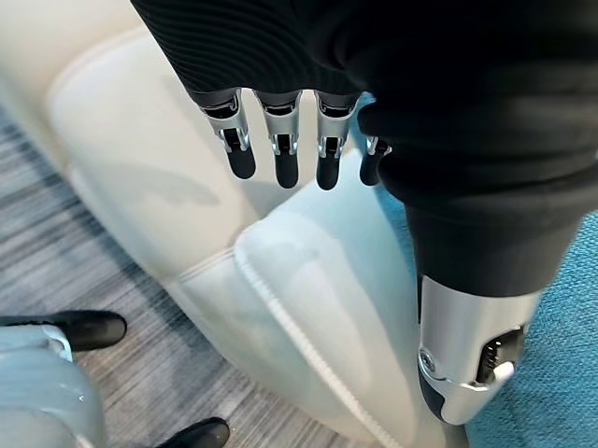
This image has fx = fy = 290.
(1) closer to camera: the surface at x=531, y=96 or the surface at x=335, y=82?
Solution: the surface at x=531, y=96
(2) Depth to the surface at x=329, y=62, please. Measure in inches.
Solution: 2.4 inches
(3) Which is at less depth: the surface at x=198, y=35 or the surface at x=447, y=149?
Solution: the surface at x=447, y=149
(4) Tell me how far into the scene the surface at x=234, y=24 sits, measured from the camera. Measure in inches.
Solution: 2.6 inches
